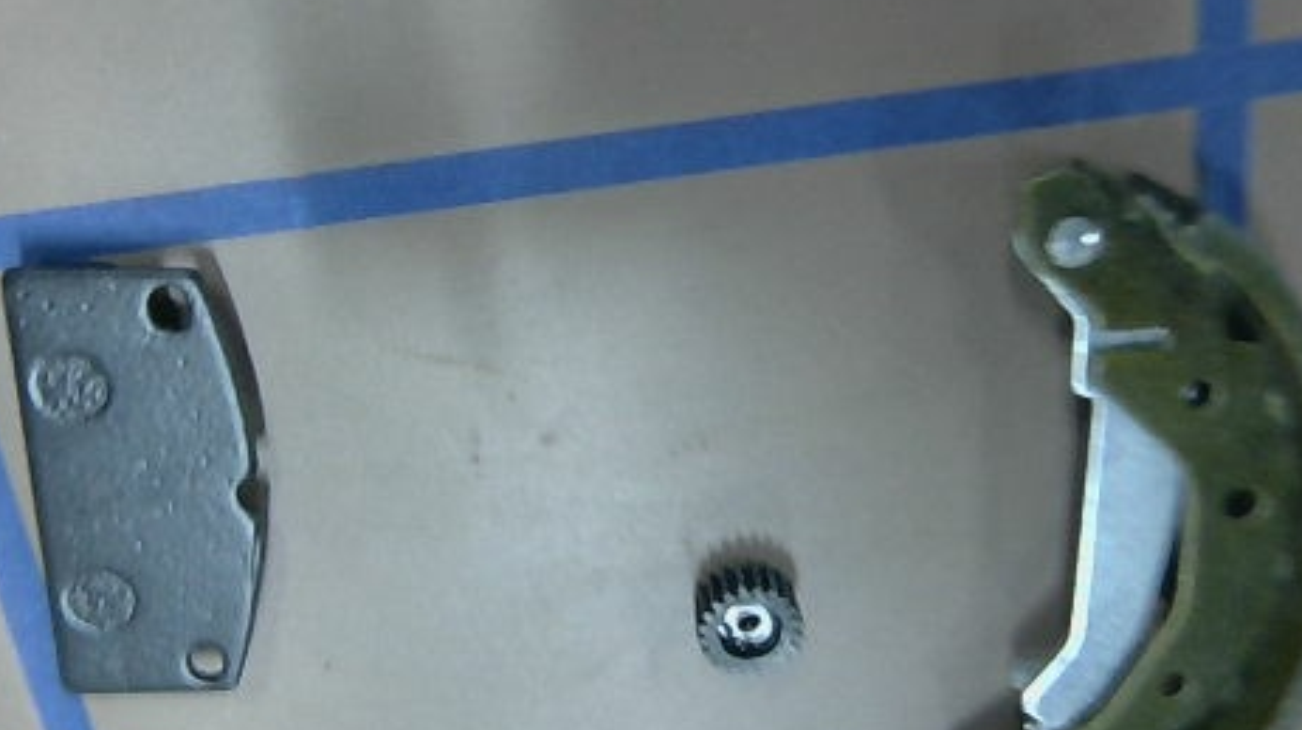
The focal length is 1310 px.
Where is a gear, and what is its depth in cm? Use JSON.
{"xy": [753, 624], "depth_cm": 27.0}
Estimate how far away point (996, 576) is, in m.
0.276
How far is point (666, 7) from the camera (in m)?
0.232
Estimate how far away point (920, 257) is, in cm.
25.0
